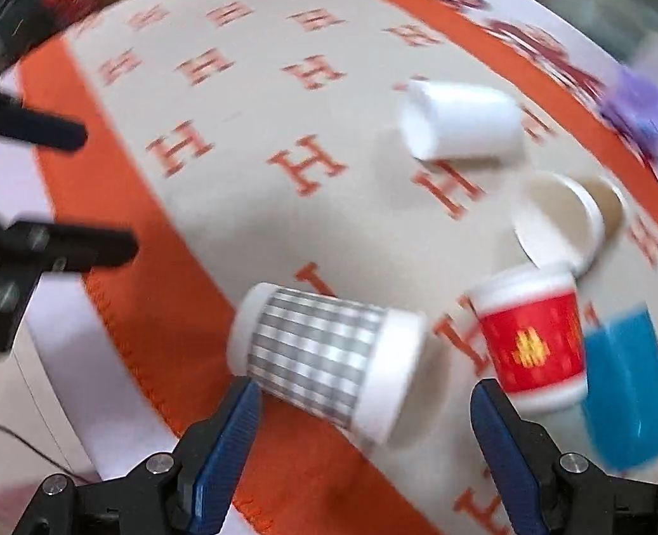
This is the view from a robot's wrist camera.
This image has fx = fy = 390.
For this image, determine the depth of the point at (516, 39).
17.7 inches
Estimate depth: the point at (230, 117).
12.8 inches
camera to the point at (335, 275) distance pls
10.4 inches
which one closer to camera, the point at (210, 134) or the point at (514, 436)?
The point at (514, 436)
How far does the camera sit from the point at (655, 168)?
14.3 inches
